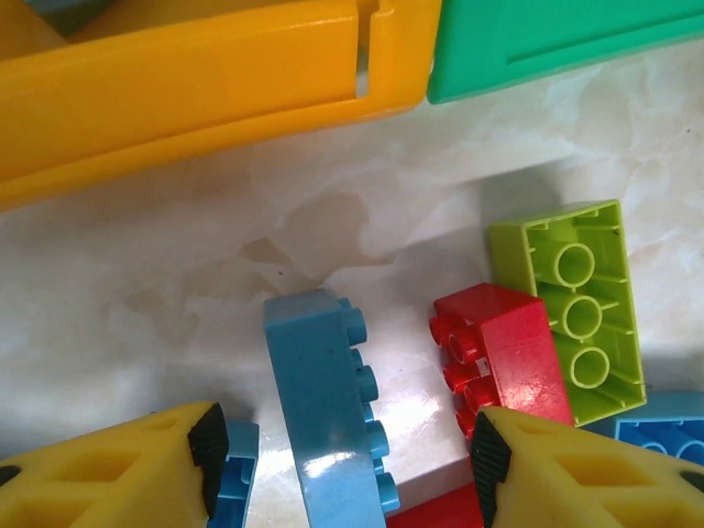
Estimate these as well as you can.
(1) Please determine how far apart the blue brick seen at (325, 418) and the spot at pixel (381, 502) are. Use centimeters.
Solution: Approximately 2.8 cm.
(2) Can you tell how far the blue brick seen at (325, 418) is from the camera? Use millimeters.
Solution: About 106 mm from the camera.
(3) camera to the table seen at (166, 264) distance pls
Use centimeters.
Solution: Approximately 12.6 cm.
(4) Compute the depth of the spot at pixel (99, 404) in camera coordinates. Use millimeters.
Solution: That's 126 mm.
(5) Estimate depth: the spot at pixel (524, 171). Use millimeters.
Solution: It's 142 mm away.
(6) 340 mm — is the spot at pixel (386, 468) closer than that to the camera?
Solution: yes
